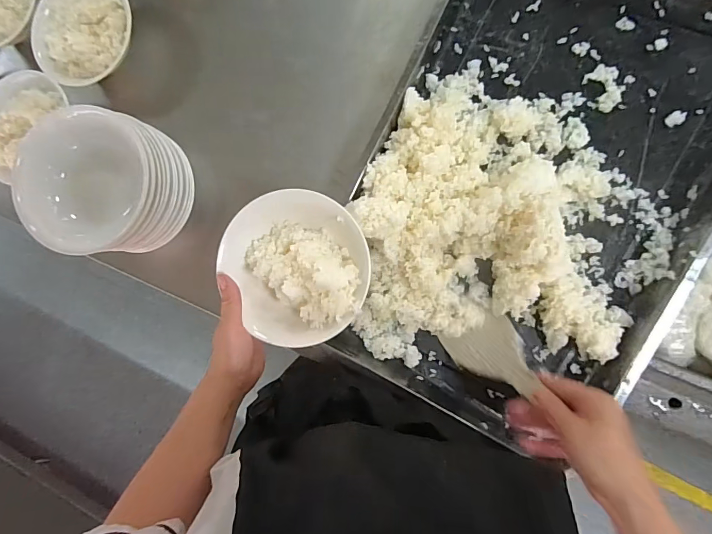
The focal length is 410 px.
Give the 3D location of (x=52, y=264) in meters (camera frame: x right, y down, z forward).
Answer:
(-1.187, -0.009, 1.538)

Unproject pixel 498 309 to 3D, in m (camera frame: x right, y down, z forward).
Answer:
(0.177, 0.053, 0.532)

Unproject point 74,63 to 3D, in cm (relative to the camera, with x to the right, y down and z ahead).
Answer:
(-42.6, -30.7, 59.8)

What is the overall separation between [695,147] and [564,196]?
0.501 feet

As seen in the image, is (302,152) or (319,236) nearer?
(319,236)

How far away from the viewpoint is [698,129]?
0.513m

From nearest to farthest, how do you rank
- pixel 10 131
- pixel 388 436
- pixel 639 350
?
pixel 388 436, pixel 639 350, pixel 10 131

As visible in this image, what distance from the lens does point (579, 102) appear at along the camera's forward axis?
1.762 ft

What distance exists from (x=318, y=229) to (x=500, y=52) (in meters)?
0.340

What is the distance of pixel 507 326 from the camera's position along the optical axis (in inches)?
20.47

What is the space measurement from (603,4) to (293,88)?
0.407 m

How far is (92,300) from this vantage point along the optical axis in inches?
59.69

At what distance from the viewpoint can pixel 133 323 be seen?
1.491 meters

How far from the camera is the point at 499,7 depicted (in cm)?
55.3

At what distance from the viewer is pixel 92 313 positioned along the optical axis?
1533 mm

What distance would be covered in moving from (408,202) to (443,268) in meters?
0.098

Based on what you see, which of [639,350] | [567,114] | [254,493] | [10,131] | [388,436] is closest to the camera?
[254,493]

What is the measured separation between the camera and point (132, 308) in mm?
1482

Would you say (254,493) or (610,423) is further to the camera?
(610,423)

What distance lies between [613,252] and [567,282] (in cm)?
7.2

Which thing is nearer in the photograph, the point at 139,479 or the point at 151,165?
the point at 139,479

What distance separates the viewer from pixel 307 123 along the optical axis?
1.971 feet

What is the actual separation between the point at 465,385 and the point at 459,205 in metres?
0.235
